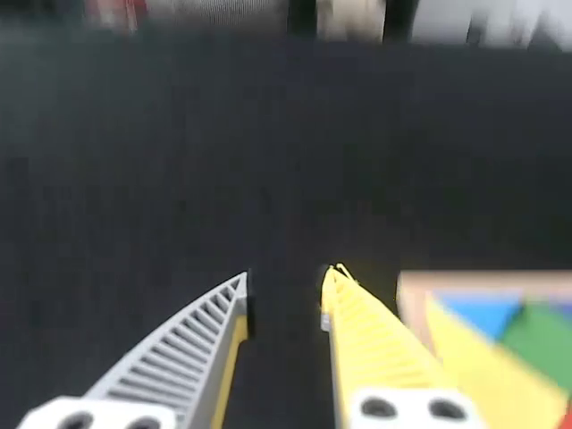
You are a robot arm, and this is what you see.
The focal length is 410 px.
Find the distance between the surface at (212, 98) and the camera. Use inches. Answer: The surface at (212, 98) sits about 11.3 inches away.
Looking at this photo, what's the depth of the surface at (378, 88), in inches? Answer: Depth: 11.7 inches.
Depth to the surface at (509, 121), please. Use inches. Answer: 10.8 inches, roughly.
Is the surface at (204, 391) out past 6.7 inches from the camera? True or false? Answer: False.
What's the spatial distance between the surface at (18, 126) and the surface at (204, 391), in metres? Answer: Looks like 0.260 metres.
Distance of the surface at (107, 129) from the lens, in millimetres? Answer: About 267 millimetres from the camera.
